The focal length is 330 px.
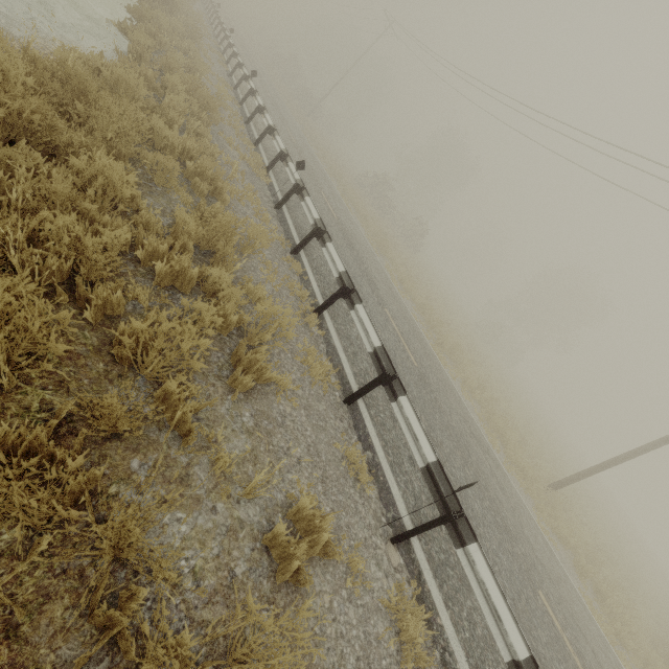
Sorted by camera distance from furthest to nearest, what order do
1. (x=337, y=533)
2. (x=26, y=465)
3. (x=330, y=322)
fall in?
(x=330, y=322)
(x=337, y=533)
(x=26, y=465)

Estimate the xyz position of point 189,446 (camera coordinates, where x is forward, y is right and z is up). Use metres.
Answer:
(2.97, -1.29, -1.00)

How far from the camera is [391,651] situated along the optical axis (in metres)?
3.27

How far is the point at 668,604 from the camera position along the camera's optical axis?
18.8 meters

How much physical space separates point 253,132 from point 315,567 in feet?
44.3

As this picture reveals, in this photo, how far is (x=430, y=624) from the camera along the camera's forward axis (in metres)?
3.61

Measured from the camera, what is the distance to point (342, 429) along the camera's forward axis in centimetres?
499

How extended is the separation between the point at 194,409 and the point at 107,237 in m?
2.07

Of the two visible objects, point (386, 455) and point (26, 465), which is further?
point (386, 455)

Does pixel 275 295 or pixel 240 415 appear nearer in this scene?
pixel 240 415

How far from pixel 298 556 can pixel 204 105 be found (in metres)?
10.8

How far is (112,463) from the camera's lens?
2486mm

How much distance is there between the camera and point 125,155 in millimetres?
4949

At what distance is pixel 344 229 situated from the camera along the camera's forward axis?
13.5 metres

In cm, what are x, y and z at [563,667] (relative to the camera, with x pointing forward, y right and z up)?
(516, 354, -514)

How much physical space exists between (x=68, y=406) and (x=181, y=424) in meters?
0.86

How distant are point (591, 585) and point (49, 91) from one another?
1705 centimetres

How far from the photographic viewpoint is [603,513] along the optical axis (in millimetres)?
22234

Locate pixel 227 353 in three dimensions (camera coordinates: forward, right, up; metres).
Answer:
(4.09, -1.31, -0.24)

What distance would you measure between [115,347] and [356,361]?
4.38 metres

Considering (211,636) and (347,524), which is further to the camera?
(347,524)

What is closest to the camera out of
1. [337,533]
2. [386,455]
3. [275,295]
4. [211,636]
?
[211,636]

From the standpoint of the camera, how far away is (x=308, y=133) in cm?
2988
